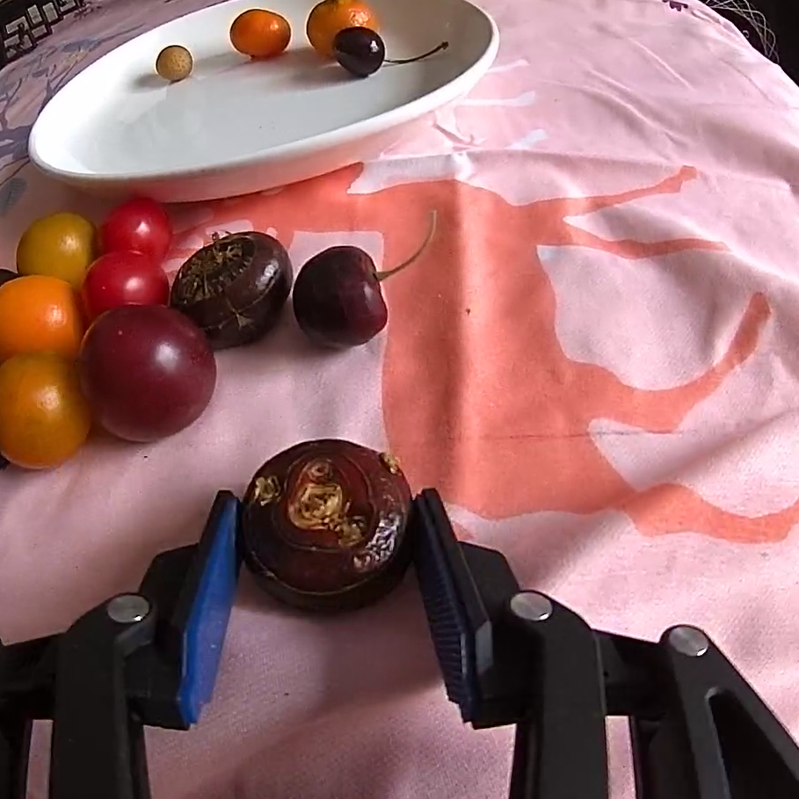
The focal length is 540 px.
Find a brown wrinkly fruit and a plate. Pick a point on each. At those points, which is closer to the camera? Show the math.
Brown wrinkly fruit: at (326, 511), depth ≈ 11.0 cm
Plate: at (243, 126), depth ≈ 24.7 cm
Compare the depths: 11.0 < 24.7
Closer: brown wrinkly fruit
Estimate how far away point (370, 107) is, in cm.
23.6
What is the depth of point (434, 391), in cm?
14.7
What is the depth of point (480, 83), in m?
0.244
